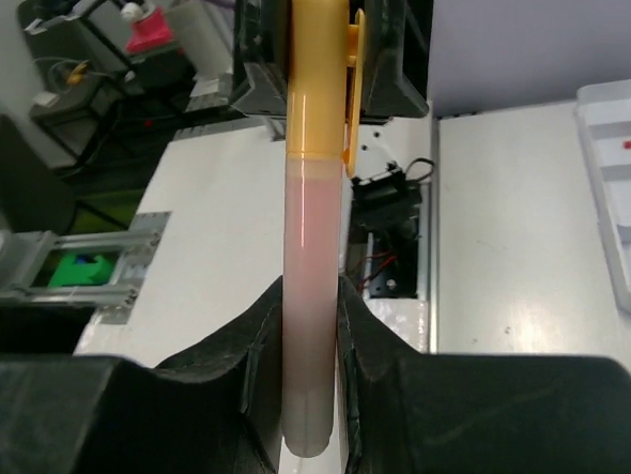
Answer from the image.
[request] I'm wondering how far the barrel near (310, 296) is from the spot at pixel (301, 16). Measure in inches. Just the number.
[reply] 2.7
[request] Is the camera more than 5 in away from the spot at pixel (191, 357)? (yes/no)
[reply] no
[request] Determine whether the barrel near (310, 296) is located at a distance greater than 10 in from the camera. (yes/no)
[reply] no
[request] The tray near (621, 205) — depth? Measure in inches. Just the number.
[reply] 21.1
